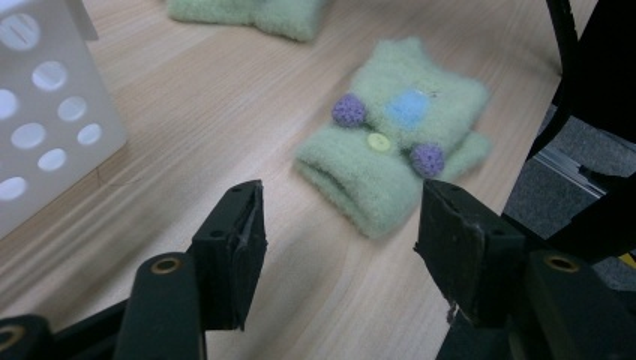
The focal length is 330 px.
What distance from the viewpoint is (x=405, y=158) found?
155mm

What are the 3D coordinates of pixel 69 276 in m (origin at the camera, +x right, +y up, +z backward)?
(-0.091, -0.035, -0.118)

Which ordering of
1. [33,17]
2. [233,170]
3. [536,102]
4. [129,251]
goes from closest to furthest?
[33,17], [129,251], [233,170], [536,102]

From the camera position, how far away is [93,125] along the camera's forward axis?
0.398 feet

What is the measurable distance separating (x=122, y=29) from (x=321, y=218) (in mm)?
153

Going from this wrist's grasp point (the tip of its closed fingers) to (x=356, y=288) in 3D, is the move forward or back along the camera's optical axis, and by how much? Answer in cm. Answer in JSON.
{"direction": "forward", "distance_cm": 2.4}

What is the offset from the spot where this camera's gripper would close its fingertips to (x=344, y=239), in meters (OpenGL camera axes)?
(0.002, -0.019, -0.033)

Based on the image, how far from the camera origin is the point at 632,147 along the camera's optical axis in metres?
1.29

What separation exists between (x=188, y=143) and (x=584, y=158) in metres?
1.50

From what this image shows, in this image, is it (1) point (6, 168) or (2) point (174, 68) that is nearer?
(1) point (6, 168)

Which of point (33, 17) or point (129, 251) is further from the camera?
point (129, 251)

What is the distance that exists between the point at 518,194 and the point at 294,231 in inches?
46.52

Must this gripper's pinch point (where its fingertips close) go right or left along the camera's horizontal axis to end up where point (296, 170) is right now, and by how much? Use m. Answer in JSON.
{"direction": "left", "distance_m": 0.020}

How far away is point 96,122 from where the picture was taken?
0.12 m

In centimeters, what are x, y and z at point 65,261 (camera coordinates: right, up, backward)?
(-9.4, -3.0, -12.0)

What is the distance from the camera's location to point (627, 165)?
1236 mm

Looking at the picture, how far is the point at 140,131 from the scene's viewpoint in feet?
0.50

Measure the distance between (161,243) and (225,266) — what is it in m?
0.08

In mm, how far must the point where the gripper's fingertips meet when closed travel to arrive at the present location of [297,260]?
40

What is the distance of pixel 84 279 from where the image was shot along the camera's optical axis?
0.12m

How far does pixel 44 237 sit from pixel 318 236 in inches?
4.20

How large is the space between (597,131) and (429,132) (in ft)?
5.21

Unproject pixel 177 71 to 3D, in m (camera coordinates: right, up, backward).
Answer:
(-0.075, 0.058, -0.174)

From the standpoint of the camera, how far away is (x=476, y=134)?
18.0 centimetres

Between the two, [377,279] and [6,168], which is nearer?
[6,168]

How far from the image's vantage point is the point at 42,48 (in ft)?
0.29

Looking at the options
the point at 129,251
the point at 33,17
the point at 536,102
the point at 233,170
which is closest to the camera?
the point at 33,17
